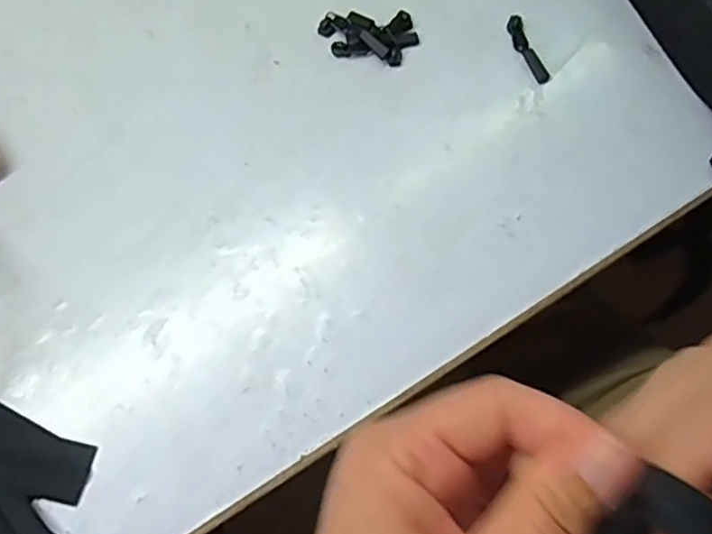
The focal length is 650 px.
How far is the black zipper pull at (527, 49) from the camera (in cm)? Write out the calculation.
Endpoints: (509, 17), (543, 85)
Real size ≈ 5.2 cm
Size in pixels = √((543 − 509)² + (85 − 17)²) = 76 px
Depth = focal length × real size / size in pixels = 650 × 5.2 / 76 = 44.5 cm
